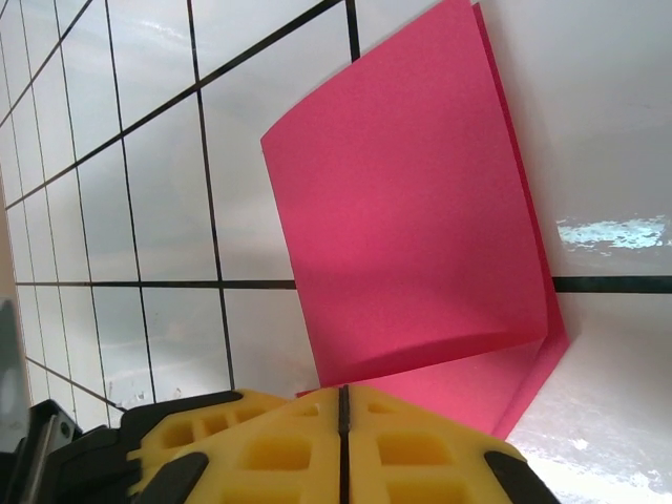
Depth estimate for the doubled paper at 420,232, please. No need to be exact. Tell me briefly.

13 cm from the camera.

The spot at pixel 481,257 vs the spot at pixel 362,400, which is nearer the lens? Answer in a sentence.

The closer one is the spot at pixel 362,400.

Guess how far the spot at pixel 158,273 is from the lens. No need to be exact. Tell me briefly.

Around 26 cm.

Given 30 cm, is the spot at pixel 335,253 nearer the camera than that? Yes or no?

Yes

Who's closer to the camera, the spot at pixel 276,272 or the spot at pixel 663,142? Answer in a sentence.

It looks like the spot at pixel 663,142 is nearer.

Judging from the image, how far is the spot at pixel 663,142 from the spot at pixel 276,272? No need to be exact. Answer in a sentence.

My estimate is 14 cm.

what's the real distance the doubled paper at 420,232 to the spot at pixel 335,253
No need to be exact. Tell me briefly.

Best guess: 4 cm.

